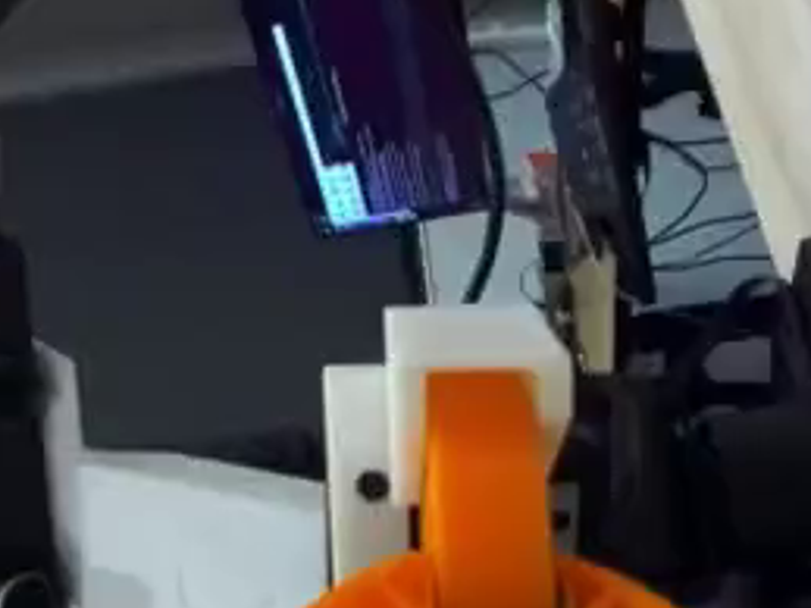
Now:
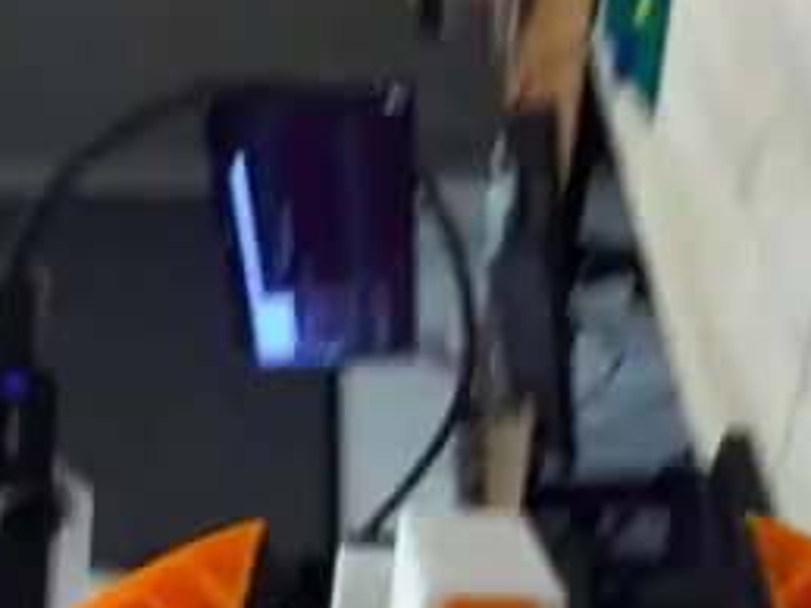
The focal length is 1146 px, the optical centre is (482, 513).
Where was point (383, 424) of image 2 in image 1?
[463, 280]
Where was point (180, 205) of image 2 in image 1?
[227, 81]
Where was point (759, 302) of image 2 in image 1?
out of view
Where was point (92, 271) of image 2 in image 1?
[151, 160]
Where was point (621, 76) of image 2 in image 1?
out of view
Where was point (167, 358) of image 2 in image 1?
[238, 240]
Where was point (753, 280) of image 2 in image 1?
out of view
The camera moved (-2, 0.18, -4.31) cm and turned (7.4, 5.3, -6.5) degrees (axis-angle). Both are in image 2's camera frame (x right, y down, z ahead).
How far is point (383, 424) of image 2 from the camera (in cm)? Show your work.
Same point in image 1: (463, 280)
Lens distortion: small
With the camera's turn undone = (463, 280) rotated by (-7.4, -5.3, 6.5) degrees = (376, 423)
Shift in x = 376 - 383 = -7 px, too small to triangulate
Estimated depth ≈ 316.8 cm
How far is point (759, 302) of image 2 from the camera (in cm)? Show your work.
Same point in image 1: out of view, so can't triangulate
Estimated depth ≈ 53.1 cm
